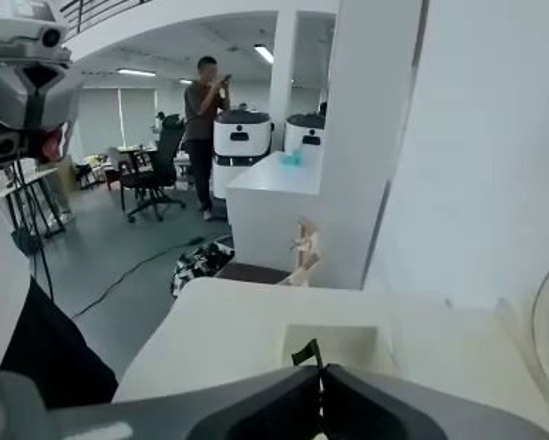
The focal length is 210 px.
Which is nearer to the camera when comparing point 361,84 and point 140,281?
point 361,84

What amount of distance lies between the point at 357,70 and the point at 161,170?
240.7cm

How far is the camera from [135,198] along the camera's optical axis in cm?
298.9

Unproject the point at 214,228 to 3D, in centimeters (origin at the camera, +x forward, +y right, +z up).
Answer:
(223.1, -61.5, -7.7)

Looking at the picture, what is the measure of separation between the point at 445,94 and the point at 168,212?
9.152 feet

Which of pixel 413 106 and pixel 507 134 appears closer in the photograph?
pixel 507 134

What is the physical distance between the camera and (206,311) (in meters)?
0.305

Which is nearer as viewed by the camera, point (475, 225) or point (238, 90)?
point (475, 225)

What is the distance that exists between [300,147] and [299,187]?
1.271 metres

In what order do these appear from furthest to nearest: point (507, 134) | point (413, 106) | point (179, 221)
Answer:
point (179, 221) → point (413, 106) → point (507, 134)

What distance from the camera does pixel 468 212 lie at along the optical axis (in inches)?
10.96

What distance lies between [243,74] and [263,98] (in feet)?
2.413

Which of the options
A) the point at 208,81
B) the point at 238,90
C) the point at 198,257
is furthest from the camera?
the point at 238,90

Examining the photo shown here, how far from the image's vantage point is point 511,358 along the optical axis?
0.308 ft

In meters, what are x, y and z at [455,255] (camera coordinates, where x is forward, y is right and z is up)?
(0.295, 0.323, -0.051)

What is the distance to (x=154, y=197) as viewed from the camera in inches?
105.84

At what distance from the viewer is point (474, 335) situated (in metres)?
0.129

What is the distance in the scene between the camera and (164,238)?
2101mm

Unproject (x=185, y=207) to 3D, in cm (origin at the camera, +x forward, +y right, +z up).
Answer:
(274.4, -111.3, 18.0)

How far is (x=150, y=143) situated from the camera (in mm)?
4538

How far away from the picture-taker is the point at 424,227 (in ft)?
1.438

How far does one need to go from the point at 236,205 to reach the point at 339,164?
43.5 cm

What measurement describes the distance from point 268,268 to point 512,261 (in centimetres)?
91.7
